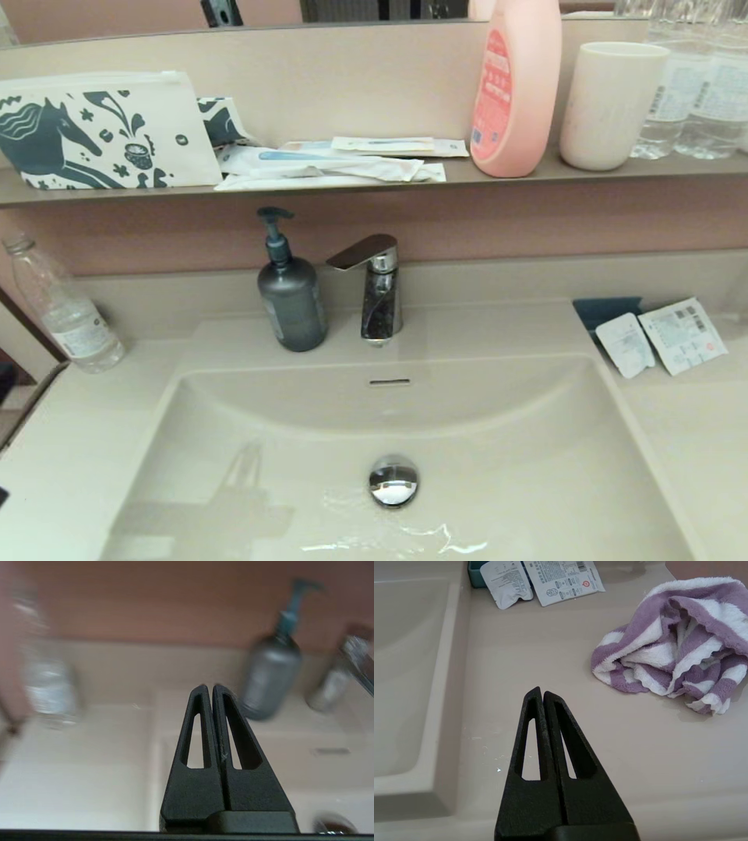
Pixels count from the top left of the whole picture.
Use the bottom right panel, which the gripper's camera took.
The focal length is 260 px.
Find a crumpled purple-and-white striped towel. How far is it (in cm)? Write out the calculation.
Pixel: (691, 638)
Opposite edges: (675, 697), (708, 577)
Span in pixels = sqrt((708 - 675)**2 + (697 - 577)**2) = 124 px
Actual span ~ 13.4 cm
Distance from the camera = focal length * actual span / span in pixels = 260 * 13.4 / 124 = 28.1 cm
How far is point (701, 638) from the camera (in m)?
0.27
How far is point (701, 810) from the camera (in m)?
0.22
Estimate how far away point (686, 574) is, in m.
0.48
